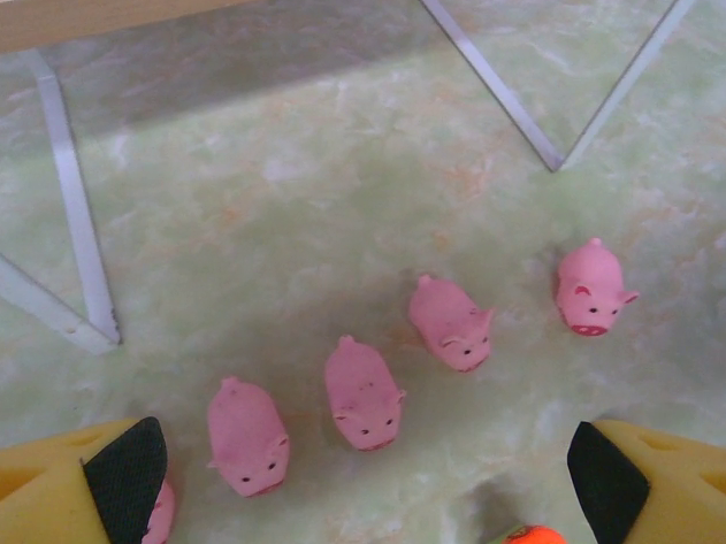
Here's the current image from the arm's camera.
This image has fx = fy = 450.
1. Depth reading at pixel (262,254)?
251 millimeters
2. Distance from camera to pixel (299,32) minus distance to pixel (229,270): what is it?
90 millimeters
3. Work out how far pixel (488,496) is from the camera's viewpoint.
203 millimeters
